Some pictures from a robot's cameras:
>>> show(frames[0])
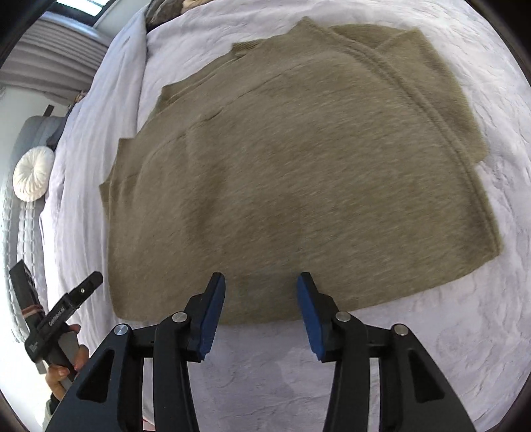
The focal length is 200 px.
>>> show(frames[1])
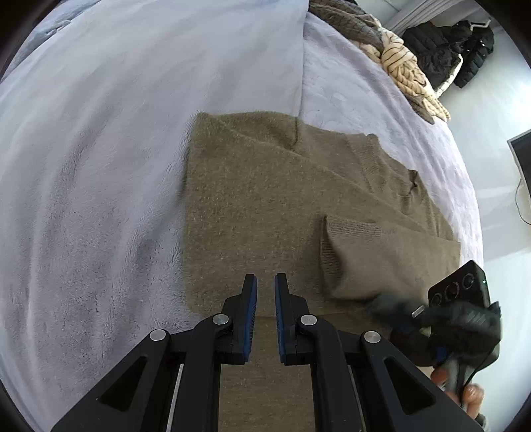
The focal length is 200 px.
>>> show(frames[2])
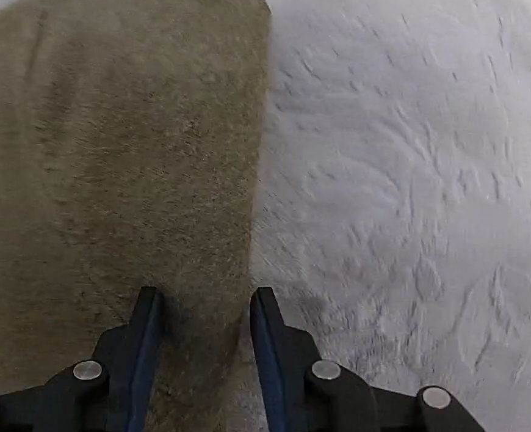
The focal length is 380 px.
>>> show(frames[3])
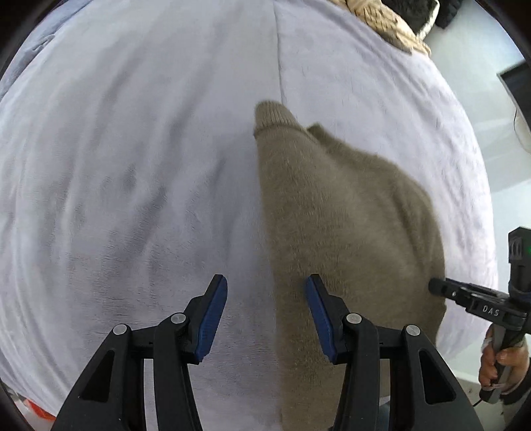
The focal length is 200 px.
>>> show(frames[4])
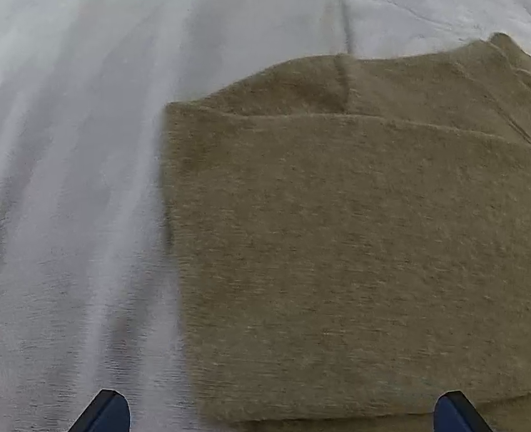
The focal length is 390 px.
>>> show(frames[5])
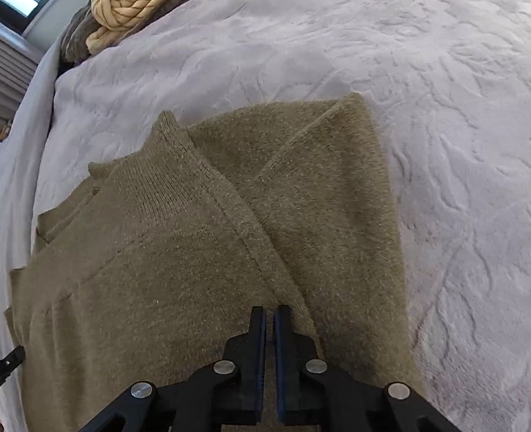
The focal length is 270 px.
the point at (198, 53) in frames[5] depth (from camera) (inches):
7
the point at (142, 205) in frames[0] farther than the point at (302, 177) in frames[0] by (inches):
3
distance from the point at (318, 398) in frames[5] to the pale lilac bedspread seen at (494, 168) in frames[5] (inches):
4
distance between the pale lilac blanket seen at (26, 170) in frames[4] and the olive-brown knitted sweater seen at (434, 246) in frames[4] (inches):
8
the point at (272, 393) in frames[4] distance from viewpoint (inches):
5
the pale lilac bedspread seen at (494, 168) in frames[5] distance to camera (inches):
3
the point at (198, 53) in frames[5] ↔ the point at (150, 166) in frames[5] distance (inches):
4
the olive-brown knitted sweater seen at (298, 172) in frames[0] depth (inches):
5
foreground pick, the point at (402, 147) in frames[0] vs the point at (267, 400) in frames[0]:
point at (402, 147) in frames[0]
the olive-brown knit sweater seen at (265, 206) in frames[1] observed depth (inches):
6
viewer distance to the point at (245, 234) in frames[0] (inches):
6
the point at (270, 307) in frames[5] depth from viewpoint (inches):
4
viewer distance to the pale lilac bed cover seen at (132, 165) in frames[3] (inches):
6
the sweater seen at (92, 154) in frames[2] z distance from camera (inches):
5
